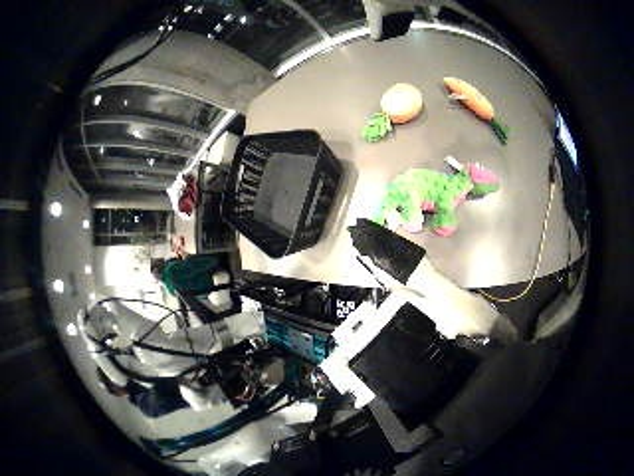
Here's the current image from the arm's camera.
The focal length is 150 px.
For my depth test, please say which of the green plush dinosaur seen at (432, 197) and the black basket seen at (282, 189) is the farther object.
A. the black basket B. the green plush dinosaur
A

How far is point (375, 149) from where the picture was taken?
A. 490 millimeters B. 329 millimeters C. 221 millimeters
B

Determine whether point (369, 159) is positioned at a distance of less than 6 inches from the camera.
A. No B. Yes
A

